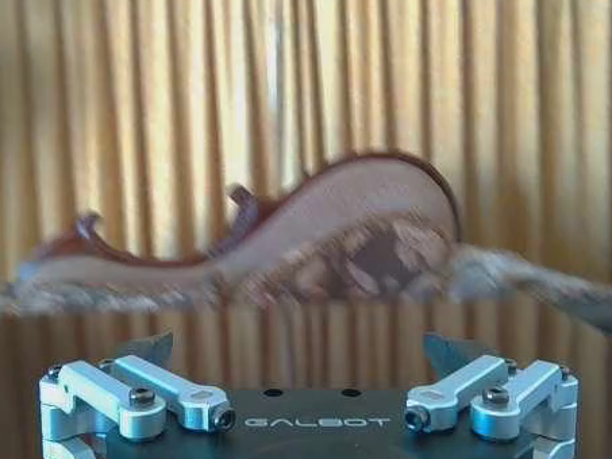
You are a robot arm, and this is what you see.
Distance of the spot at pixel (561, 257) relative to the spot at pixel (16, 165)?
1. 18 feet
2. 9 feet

2

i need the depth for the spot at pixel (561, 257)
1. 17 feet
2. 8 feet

2

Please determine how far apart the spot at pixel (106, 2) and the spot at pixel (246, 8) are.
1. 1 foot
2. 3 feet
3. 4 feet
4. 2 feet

4

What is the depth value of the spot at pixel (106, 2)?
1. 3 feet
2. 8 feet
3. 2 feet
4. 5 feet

2

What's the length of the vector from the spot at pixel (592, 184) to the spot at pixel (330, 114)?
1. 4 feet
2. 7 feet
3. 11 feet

1

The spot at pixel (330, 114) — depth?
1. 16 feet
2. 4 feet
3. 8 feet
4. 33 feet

3

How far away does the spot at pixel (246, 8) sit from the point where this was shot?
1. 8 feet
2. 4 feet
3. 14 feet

1

